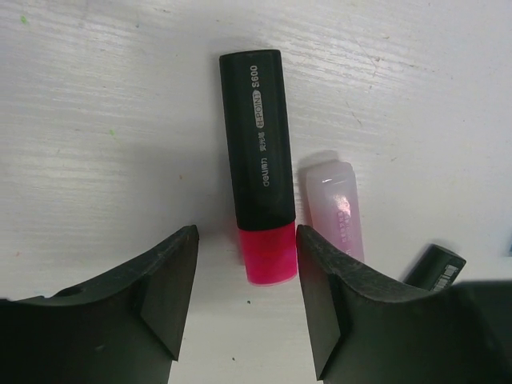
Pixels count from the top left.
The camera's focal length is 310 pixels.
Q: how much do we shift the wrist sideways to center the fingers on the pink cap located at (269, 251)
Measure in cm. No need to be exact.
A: My estimate is 1 cm to the right.
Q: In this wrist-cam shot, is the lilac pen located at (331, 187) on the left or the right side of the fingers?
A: Looks like right.
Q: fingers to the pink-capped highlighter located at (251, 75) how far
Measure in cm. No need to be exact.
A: I'd put it at 7 cm.
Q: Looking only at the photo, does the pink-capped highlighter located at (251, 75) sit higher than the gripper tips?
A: Yes.
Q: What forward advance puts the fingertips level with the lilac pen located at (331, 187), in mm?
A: Something like 13 mm.
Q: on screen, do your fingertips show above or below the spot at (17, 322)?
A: In the photo, the fingertips are above the spot at (17, 322).
